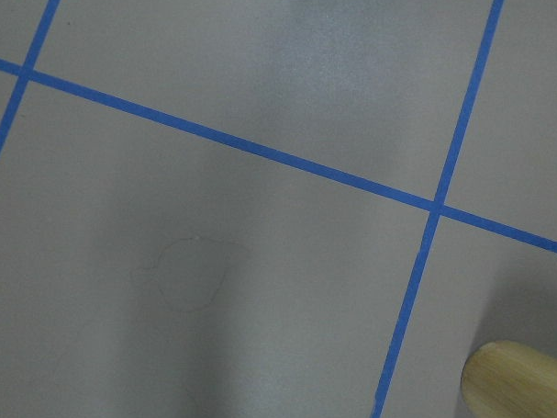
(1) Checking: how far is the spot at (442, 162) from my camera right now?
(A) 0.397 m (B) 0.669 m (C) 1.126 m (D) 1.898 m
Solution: A
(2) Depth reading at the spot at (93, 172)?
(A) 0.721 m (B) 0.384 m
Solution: B
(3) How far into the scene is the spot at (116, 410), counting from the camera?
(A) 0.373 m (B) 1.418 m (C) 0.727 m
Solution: A
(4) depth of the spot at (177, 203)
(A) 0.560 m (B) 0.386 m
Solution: B
